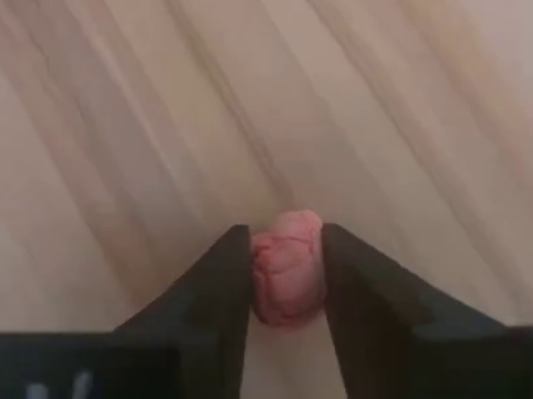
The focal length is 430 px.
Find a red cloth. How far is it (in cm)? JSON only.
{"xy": [290, 286], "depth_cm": 9.6}
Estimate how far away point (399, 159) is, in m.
0.116
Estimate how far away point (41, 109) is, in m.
0.119
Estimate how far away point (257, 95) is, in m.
0.117
